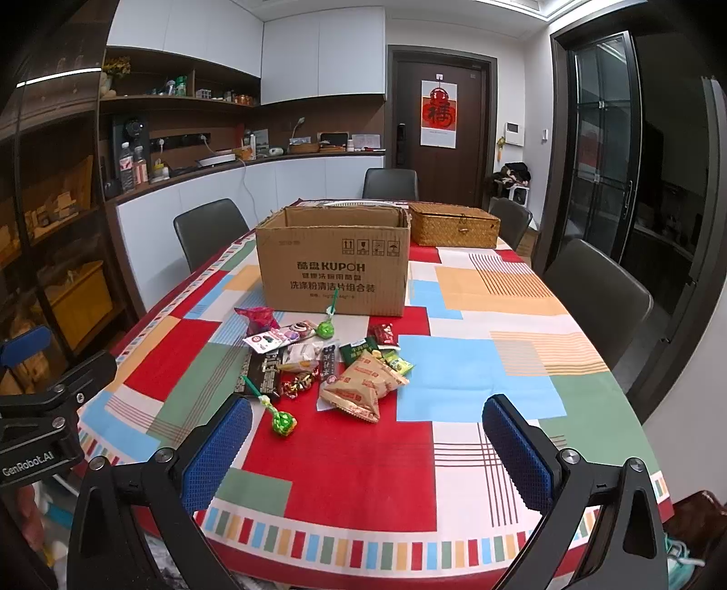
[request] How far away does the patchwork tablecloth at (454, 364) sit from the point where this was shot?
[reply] Roughly 0.36 metres.
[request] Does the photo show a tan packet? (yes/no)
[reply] yes
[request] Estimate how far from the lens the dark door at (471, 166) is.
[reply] 2.28 metres from the camera.
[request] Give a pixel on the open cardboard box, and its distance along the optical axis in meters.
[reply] (332, 267), 0.41 metres
